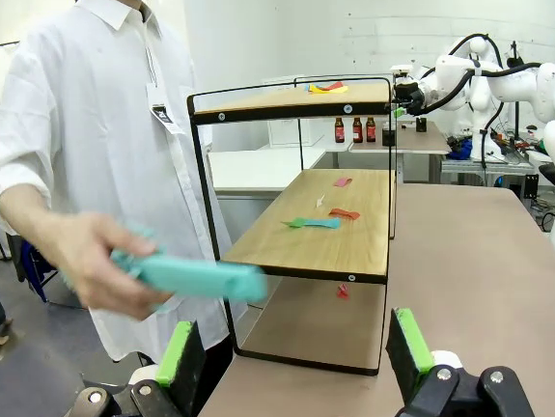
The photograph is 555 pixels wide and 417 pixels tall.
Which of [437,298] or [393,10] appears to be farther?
[393,10]

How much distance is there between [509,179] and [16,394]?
11.049 ft

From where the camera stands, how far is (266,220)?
52.0 cm

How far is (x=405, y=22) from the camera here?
2649mm

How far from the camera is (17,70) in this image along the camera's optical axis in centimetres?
36.7

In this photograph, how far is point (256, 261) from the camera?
1.344 feet

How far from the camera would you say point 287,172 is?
1.334 m

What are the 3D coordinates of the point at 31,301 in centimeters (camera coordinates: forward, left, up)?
(198.1, 173.6, -64.5)

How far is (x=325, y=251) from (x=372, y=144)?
180.5 cm

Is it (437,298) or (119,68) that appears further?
(437,298)

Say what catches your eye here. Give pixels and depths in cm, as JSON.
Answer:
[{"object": "duster", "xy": [200, 276], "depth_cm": 27.6}, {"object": "shelf", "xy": [317, 246], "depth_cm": 42.8}]

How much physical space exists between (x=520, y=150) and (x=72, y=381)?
2.942 m

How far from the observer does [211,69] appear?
1.985 m

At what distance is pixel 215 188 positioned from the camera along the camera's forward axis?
126.6 cm

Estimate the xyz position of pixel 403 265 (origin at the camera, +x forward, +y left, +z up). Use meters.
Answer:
(0.648, -0.247, -0.111)

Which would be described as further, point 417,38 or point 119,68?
point 417,38

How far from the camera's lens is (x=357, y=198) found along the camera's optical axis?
0.566m

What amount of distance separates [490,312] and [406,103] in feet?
2.260
